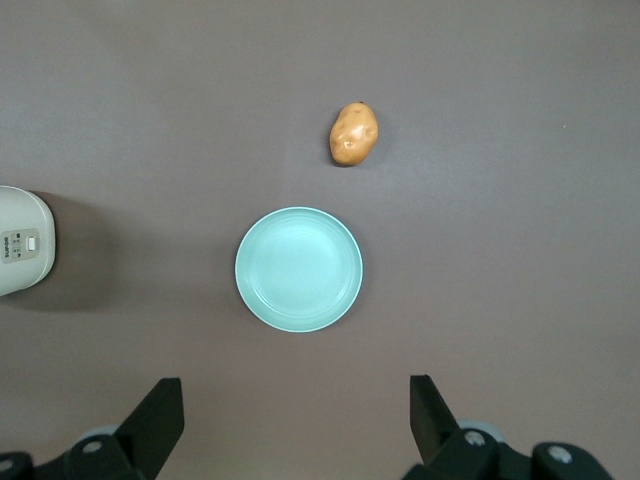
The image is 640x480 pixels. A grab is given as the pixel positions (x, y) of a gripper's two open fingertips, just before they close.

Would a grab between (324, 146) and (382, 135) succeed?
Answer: Yes

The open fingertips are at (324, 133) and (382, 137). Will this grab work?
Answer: Yes

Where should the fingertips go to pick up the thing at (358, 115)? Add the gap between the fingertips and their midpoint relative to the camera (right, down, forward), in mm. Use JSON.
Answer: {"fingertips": [[323, 135], [383, 135]], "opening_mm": 90, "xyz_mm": [43, -158, 578]}

